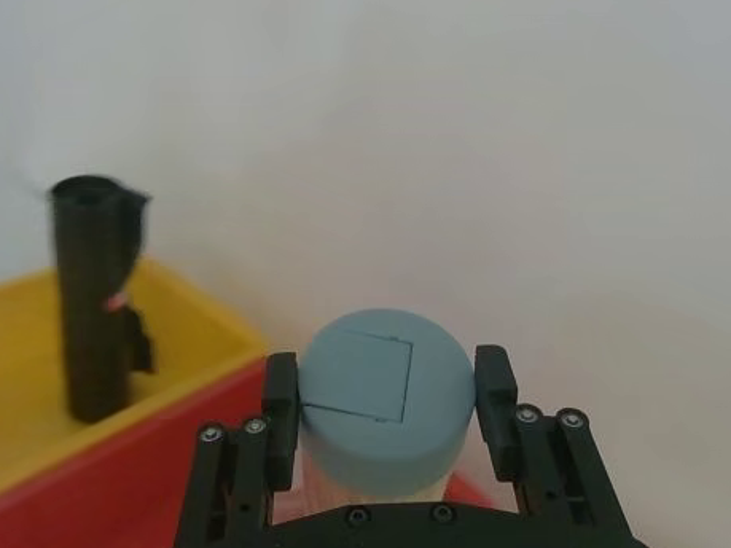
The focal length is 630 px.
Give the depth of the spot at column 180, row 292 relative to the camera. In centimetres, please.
45.2 centimetres
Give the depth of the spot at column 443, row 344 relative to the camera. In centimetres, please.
17.0 centimetres
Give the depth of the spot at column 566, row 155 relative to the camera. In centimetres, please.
29.9 centimetres
